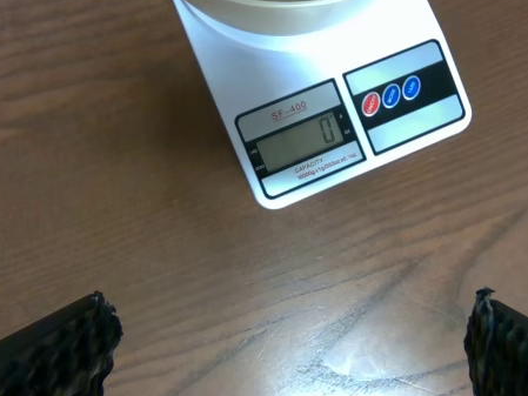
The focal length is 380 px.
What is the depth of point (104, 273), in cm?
23.8
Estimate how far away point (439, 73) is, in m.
0.243
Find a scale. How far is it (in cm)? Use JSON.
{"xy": [340, 96], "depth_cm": 23.8}
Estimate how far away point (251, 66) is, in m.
0.234
